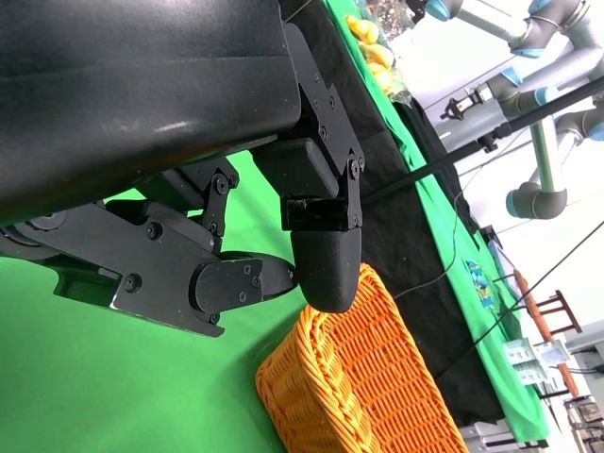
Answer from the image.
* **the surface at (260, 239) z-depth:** 40 cm.
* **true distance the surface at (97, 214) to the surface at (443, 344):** 94 cm.
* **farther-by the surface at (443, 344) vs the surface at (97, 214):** 81 cm.
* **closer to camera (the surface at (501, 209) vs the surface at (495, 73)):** The surface at (495, 73).
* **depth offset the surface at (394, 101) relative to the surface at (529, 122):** 27 cm.
